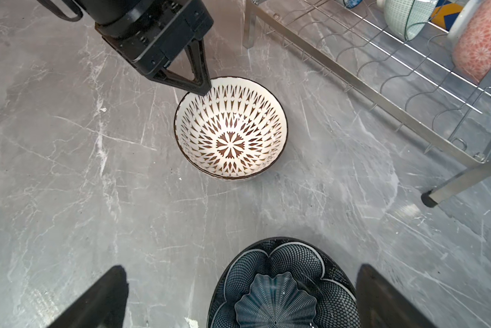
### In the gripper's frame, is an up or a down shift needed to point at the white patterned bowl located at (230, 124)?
The gripper should go down.

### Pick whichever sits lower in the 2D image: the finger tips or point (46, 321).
In the 2D image, point (46, 321) appears lower than the finger tips.

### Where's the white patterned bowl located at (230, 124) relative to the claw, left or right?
Should be left.

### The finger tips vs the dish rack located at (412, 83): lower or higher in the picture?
The finger tips are lower in the picture.

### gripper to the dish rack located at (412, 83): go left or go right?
Right.

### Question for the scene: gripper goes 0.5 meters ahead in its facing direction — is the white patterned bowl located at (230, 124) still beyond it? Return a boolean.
False

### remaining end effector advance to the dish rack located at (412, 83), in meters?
About 0.317 meters.

